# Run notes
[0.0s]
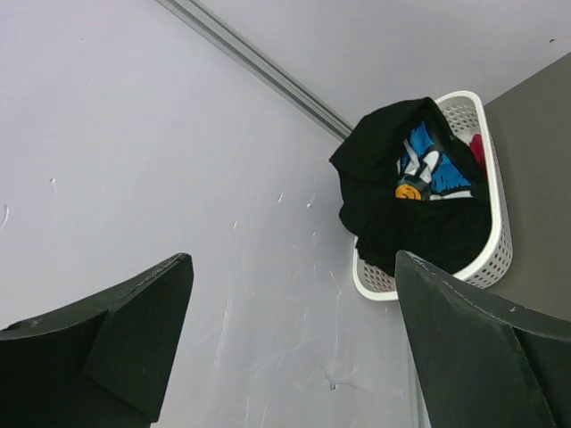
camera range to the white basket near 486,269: 42.1 centimeters
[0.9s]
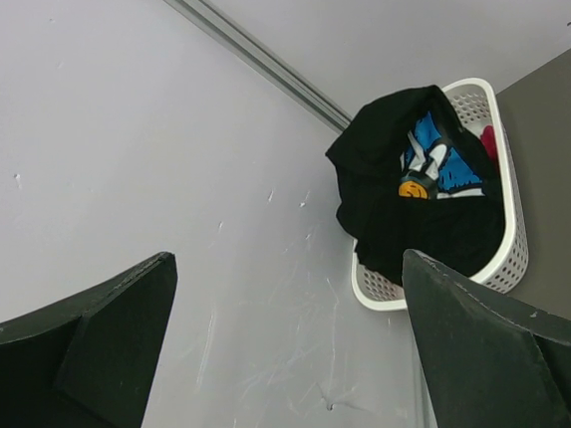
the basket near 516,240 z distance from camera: 42.6 centimeters
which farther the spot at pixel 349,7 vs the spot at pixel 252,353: The spot at pixel 349,7
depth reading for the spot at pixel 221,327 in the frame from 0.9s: 41.3 centimeters
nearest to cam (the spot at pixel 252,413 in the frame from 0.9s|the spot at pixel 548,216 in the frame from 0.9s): The spot at pixel 252,413 in the frame from 0.9s
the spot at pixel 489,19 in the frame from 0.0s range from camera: 52.5 centimeters
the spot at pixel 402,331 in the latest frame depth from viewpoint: 58.7 centimeters
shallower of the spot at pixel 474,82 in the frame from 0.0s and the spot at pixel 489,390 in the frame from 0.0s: The spot at pixel 489,390 in the frame from 0.0s
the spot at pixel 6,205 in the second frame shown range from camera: 33.3 centimeters
